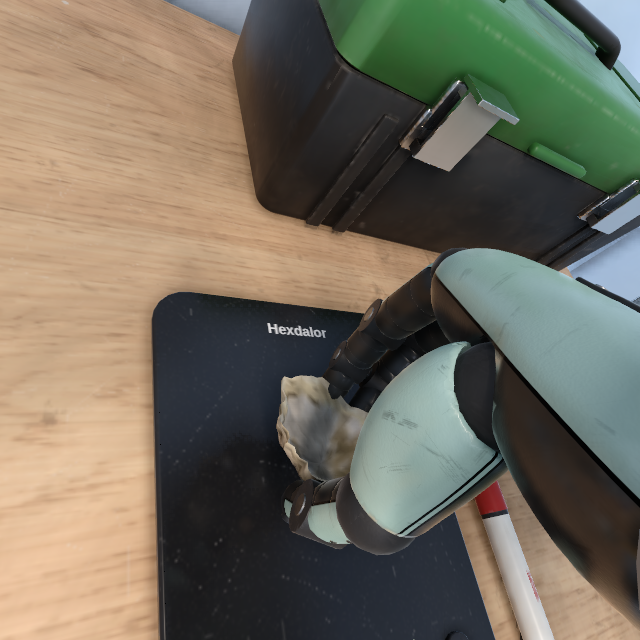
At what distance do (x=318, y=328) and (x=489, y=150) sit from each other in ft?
0.593

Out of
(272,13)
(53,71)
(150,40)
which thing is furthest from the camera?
(150,40)

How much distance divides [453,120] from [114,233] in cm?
21.3

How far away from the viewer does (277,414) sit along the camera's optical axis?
232 millimetres

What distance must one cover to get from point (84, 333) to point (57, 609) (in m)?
0.117

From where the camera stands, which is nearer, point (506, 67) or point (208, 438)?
point (208, 438)

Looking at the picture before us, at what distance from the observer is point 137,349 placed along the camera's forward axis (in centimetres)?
22.9

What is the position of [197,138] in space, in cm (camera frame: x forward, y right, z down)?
(33.7, -9.4, -13.9)

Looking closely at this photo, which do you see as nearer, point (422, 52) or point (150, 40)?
point (422, 52)

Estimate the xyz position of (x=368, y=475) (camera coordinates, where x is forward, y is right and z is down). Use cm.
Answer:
(10.0, 1.1, 3.6)

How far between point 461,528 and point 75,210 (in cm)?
30.3

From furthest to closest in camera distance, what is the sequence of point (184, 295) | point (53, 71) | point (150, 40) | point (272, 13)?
point (150, 40), point (272, 13), point (53, 71), point (184, 295)

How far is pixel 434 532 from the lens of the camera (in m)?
0.245

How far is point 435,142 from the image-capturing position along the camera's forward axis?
0.277m

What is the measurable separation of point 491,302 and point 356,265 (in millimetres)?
269

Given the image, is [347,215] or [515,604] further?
[347,215]

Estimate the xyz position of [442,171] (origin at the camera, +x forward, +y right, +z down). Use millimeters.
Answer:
(327, 91, -110)

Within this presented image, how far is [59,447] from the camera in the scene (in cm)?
19.0

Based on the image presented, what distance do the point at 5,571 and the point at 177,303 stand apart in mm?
131

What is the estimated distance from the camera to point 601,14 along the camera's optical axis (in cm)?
51.5

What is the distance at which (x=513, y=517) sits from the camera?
0.307 meters

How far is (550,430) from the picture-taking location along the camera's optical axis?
0.064 metres

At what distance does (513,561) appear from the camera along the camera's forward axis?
0.268 meters
